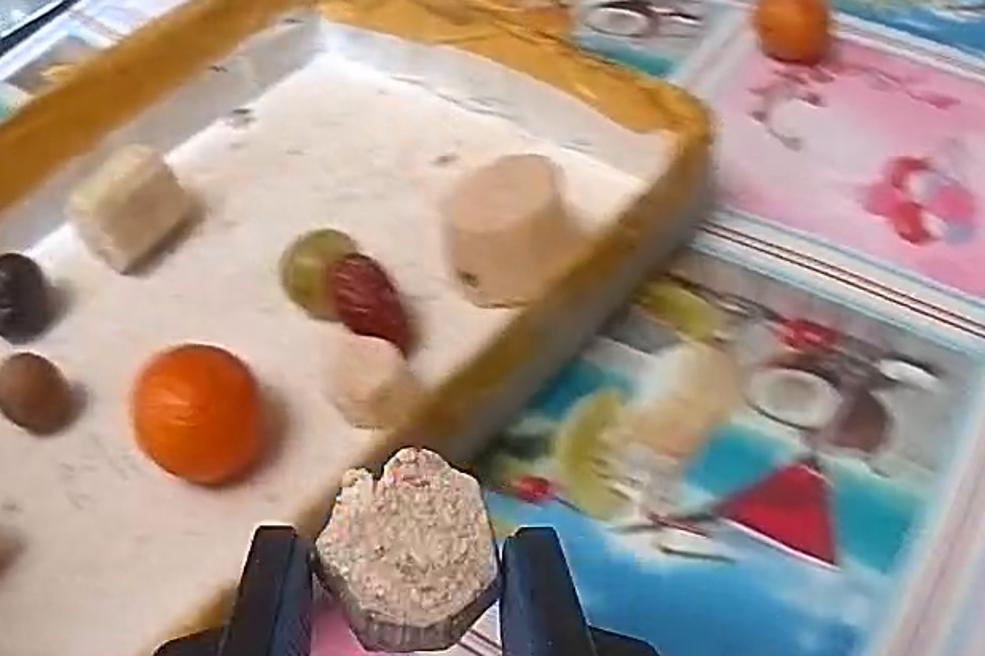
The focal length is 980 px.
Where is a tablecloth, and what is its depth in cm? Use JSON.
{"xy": [960, 610], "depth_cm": 18.9}
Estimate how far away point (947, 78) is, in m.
0.332
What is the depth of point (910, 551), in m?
0.202
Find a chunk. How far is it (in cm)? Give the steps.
Location: (410, 554)
Opposite edges: (375, 476), (452, 646)
Size in the image = √((452 − 375)² + (646 − 476)²) = 187 px
Actual size ≈ 2.4 cm
Depth = focal length × actual size / size in the image = 980 × 2.4 / 187 = 12.6 cm
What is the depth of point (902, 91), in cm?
32.9
